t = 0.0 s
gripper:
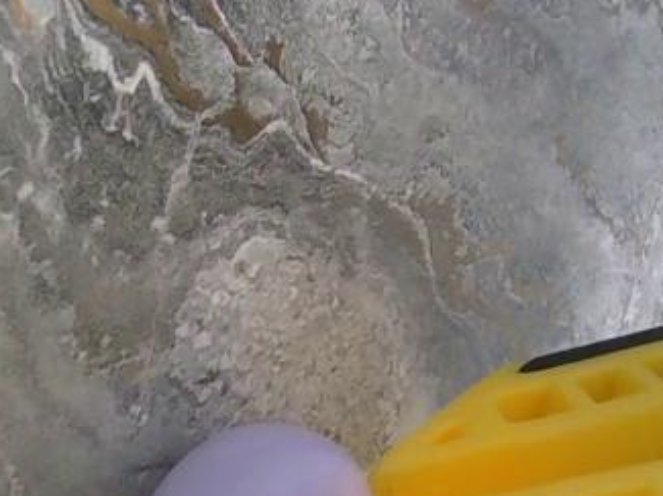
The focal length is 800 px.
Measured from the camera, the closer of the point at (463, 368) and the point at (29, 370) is the point at (29, 370).
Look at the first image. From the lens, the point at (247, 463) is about 9 centimetres away.
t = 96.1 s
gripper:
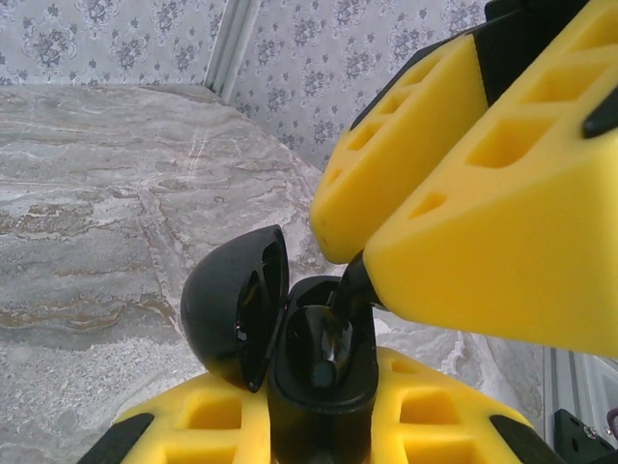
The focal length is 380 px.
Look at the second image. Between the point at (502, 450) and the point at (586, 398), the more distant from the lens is the point at (586, 398).
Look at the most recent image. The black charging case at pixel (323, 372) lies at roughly 6 centimetres from the camera.
